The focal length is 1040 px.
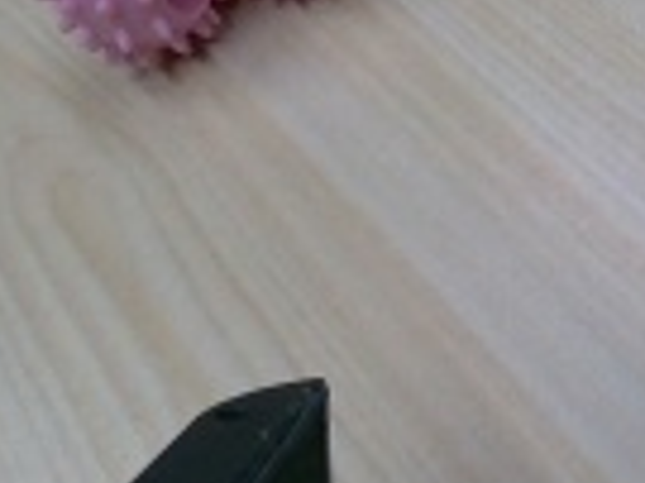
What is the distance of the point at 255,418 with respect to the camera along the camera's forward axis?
8.8 centimetres

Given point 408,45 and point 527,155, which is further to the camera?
point 408,45

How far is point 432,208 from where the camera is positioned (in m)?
0.170

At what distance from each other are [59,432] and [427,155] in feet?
0.237

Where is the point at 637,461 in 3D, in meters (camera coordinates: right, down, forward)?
(0.042, 0.029, 0.133)

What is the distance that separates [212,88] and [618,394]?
99 mm

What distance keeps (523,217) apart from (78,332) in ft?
0.241

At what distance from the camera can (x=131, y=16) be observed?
0.193m

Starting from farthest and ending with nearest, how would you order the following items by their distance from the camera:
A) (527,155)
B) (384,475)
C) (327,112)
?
1. (327,112)
2. (527,155)
3. (384,475)

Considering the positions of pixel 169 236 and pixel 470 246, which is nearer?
pixel 470 246

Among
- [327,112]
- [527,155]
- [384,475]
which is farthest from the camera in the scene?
[327,112]

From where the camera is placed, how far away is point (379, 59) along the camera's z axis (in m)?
0.194

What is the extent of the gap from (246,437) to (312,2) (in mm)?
138

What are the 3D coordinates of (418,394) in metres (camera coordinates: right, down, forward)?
(0.014, 0.022, 0.151)

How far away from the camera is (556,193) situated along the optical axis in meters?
0.164

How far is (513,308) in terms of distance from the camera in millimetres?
154

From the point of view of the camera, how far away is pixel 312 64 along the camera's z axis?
0.652 ft

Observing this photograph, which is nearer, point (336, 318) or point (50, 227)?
point (336, 318)

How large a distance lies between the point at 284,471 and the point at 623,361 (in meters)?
0.075

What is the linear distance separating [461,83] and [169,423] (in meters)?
0.075

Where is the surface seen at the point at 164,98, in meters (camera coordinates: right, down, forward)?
(-0.027, -0.025, 0.206)

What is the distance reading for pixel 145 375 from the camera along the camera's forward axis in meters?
0.170

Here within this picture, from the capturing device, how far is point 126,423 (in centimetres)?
16.5
